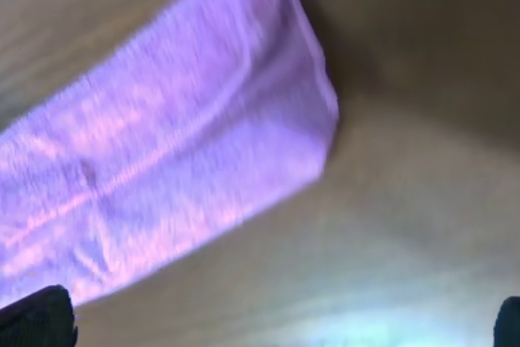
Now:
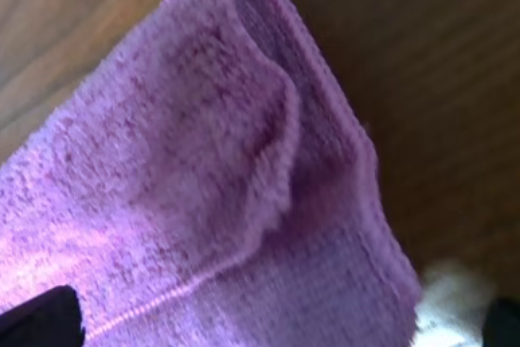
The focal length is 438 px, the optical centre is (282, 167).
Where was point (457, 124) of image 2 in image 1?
[366, 58]
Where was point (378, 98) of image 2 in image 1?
[330, 44]
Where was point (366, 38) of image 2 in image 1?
[327, 13]
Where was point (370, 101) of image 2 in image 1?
[325, 45]
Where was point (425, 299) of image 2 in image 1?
[343, 149]
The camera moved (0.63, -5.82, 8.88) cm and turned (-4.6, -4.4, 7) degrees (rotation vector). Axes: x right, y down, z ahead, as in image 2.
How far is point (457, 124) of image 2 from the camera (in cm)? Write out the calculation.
In image 1: (366, 58)
Lens distortion: small
With the camera's turn undone = (366, 58) rotated by (4.6, 4.4, -7) degrees = (387, 6)
Shift in y = 6 - 124 = -118 px
Pixels from centre = 6 - 167 = -161 px
Depth = (focal length * move down - pixels from centre * move ahead) / shift = (438 * (-5.82) - (-161) * 8.88) / (-118) = (-2549.16 - (-1429.68)) / (-118) = -1119.48 / (-118) = 9.5 cm
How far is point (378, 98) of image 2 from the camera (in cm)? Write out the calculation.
In image 1: (330, 44)
Lens distortion: small
With the camera's turn undone = (330, 44) rotated by (4.6, 4.4, -7) degrees = (348, -4)
Shift in y = -4 - 98 = -102 px
Pixels from centre = -4 - 167 = -171 px
Depth = (focal length * move down - pixels from centre * move ahead) / shift = (438 * (-5.82) - (-171) * 8.88) / (-102) = (-2549.16 - (-1518.48)) / (-102) = -1030.68 / (-102) = 10.1 cm
